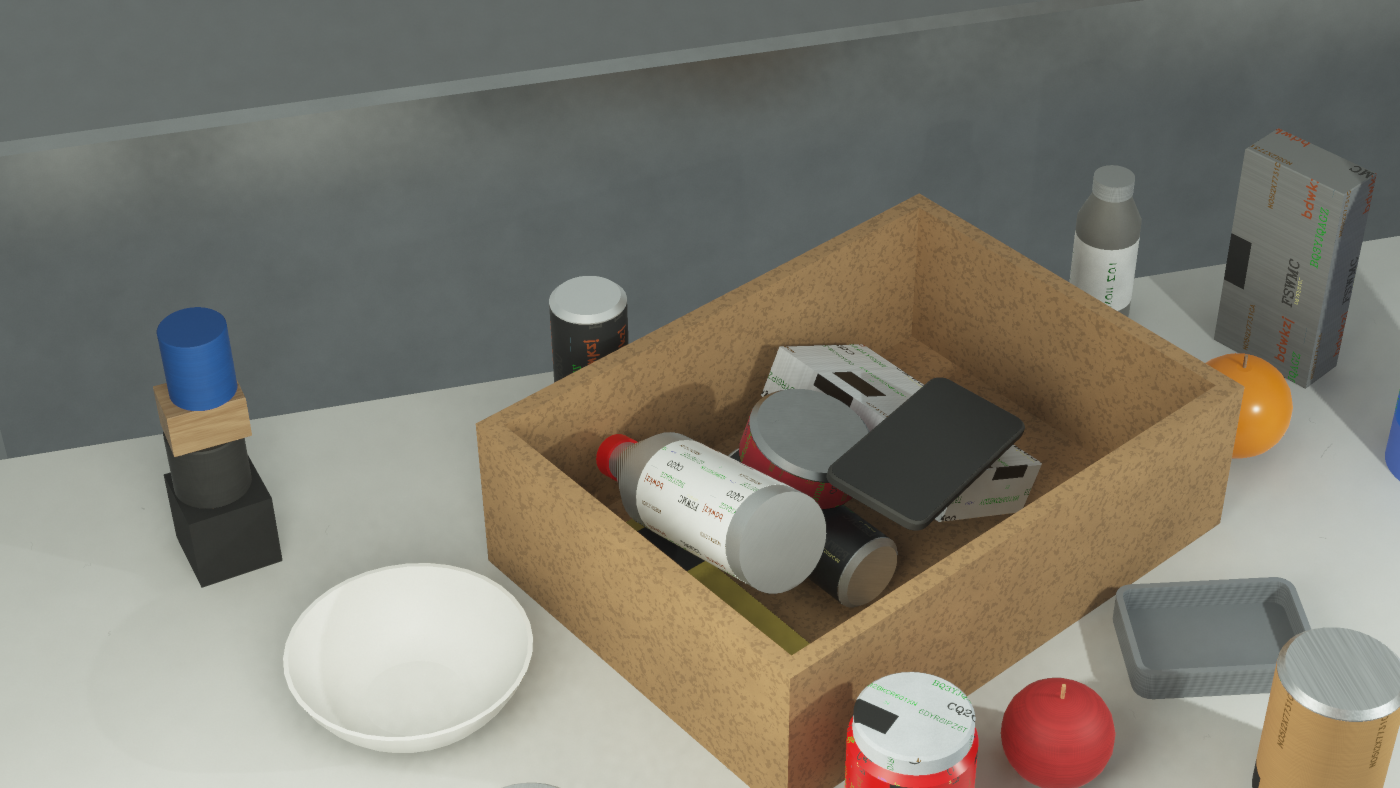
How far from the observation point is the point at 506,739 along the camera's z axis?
1.41 metres

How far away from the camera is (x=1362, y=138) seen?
1980 millimetres

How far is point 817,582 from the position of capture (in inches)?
58.58

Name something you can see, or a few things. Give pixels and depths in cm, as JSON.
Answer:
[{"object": "box", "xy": [1293, 255], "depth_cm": 162.4}, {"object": "cube", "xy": [227, 533], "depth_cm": 150.5}]

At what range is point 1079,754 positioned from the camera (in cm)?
133.8

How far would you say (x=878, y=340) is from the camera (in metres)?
1.70

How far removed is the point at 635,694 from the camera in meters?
1.44

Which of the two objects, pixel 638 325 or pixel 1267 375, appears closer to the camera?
pixel 1267 375

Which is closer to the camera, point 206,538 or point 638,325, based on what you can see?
point 206,538

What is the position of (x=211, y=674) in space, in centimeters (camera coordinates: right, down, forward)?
(-31.3, 17.9, 145.9)

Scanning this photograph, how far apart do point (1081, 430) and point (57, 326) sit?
790 mm

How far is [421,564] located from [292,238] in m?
0.41

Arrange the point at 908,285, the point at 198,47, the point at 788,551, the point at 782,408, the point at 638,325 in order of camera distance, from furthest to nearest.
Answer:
the point at 198,47
the point at 638,325
the point at 908,285
the point at 782,408
the point at 788,551

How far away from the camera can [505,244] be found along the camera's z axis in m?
1.83

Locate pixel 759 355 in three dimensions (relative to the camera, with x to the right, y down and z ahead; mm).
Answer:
(42, -27, 1609)

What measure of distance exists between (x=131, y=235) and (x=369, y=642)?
17.82 inches

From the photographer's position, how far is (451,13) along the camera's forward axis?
371.8cm

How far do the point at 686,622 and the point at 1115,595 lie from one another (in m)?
0.32
